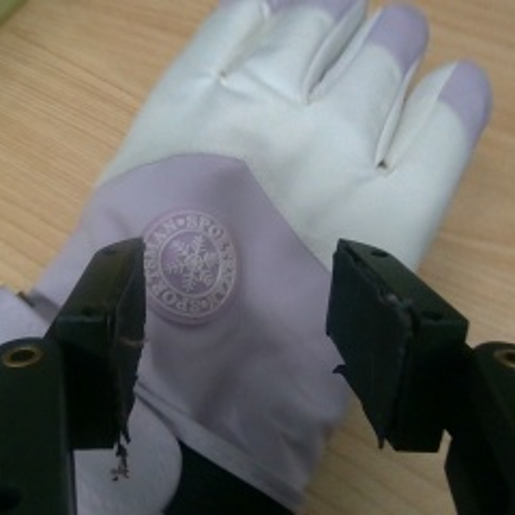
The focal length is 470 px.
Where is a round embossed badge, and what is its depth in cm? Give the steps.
Position in the image: (192, 254)
Opposite edges: (189, 211), (189, 322)
Size in pixels = 322 − 211 = 111 px
Physical size ≈ 2.5 cm
Distance = focal length × physical size ÷ size in pixels = 470 × 2.5 ÷ 111 = 10.6 cm
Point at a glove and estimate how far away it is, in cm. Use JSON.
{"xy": [282, 157], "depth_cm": 11.4}
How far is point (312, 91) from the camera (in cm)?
12.9
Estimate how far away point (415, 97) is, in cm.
13.5
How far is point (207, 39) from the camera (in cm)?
15.8
